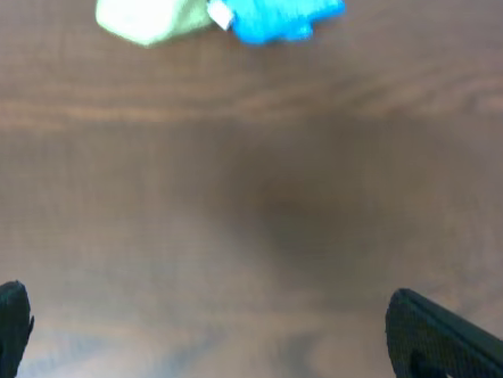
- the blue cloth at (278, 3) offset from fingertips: Right: 2.6 inches, up: 3.1 inches and forward: 12.2 inches.
